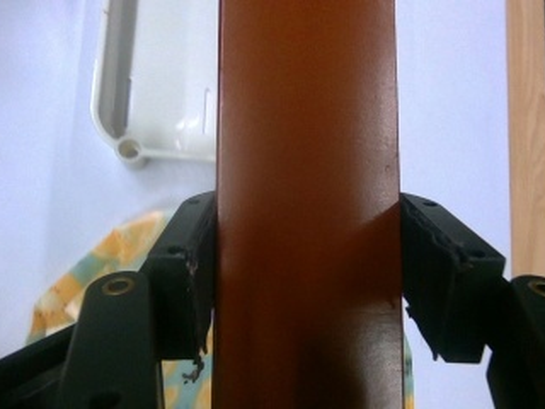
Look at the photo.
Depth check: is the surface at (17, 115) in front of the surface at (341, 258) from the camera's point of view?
no
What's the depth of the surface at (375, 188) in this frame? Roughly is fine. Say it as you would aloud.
eight centimetres
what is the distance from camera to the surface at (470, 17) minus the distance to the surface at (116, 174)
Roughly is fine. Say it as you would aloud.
ten centimetres
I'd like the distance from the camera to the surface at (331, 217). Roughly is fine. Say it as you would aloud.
eight centimetres
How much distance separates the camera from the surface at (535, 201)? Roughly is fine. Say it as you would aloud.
thirty-nine centimetres
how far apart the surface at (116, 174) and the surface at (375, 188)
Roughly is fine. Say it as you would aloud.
twenty-two centimetres
